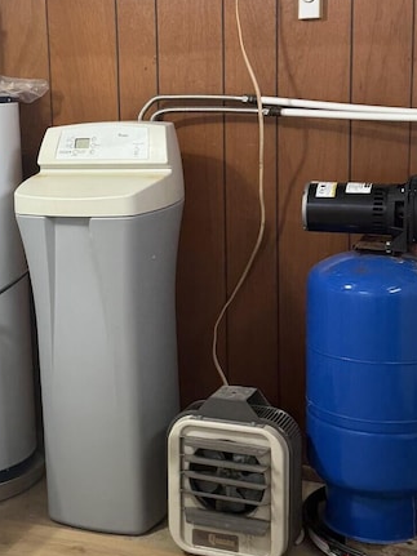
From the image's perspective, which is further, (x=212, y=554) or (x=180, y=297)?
(x=180, y=297)

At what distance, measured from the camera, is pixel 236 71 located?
104 inches

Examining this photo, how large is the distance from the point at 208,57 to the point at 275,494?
131 cm

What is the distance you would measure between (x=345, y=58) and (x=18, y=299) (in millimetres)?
1238

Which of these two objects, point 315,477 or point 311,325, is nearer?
point 311,325

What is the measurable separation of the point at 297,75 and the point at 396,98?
297 mm

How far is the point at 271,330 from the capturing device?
2763 mm

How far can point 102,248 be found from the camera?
7.43 feet

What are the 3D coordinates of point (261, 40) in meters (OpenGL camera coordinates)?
(0.16, 0.72, -2.60)

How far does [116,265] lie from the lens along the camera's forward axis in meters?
2.27

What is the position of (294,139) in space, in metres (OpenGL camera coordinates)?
(0.26, 0.42, -2.63)

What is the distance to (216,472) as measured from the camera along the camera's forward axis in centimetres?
234

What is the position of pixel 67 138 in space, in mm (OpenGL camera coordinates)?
(-410, 407, -2487)

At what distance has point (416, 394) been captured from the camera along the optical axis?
2.21m

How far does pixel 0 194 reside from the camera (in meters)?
2.58

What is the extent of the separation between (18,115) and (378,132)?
43.8 inches

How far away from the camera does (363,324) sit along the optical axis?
2.17 meters

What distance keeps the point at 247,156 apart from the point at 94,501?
112 cm

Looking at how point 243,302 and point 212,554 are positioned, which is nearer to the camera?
point 212,554

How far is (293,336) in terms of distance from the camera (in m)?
2.75

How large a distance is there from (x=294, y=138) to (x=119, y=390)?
3.03 feet
